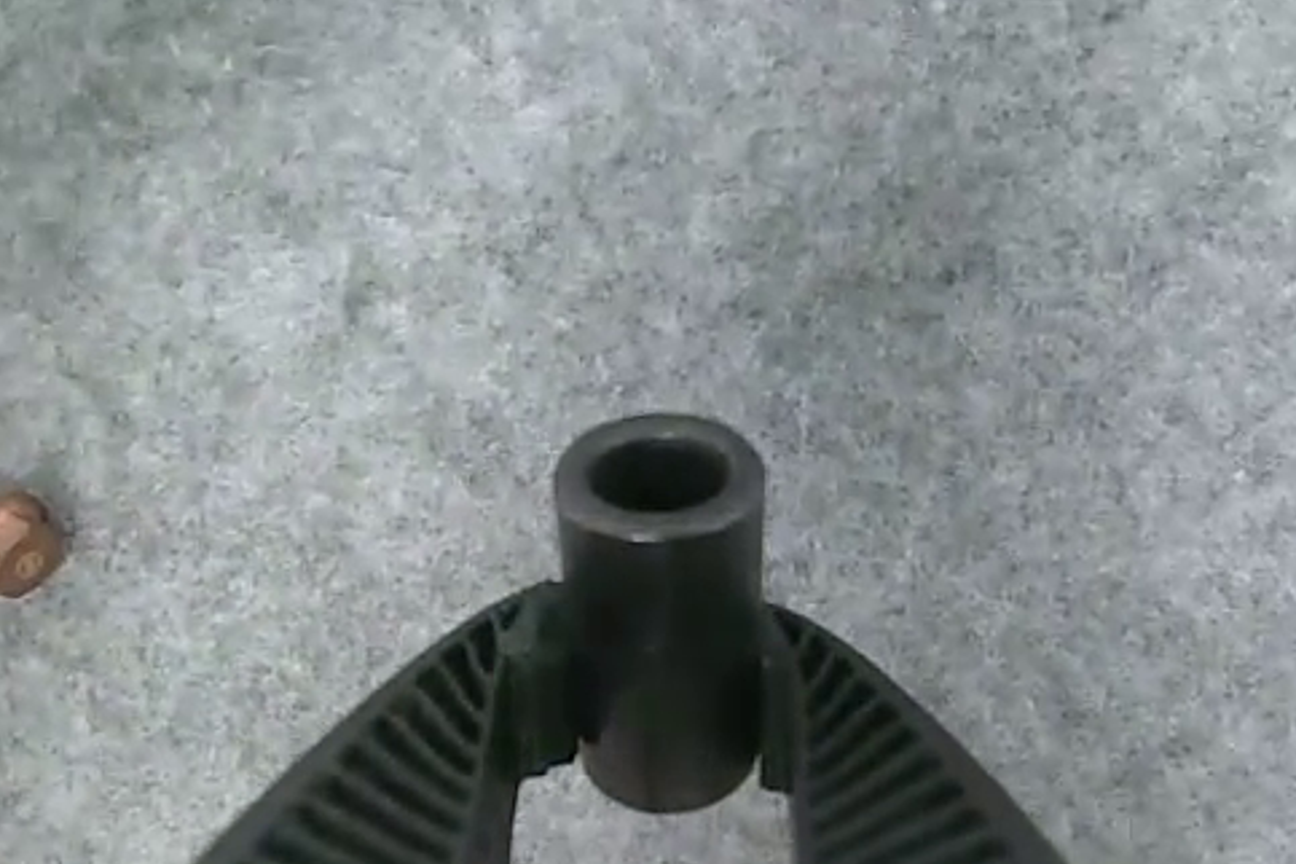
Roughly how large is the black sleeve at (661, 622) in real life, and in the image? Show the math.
Physical size ~ 4.2 cm
Edge pixels: (657, 414), (665, 811)
Size in the image = sqrt((665 - 657)**2 + (811 - 414)**2) = 397 px
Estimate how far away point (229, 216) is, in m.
0.233
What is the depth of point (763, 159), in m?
0.225
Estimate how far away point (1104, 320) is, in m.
0.215
